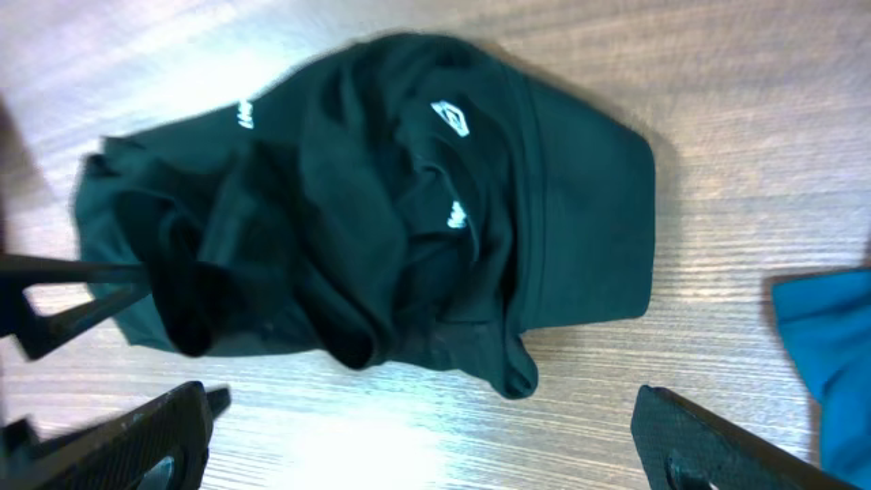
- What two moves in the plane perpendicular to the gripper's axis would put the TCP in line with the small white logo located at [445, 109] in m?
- Needs 0.006 metres to the right and 0.043 metres up to point at the small white logo located at [445, 109].
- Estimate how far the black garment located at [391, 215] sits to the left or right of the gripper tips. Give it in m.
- 0.021 metres to the left to line up with the black garment located at [391, 215].
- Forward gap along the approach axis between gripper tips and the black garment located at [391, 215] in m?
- That'd be 0.138 metres.
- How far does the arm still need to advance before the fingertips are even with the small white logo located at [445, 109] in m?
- 0.142 metres or so.
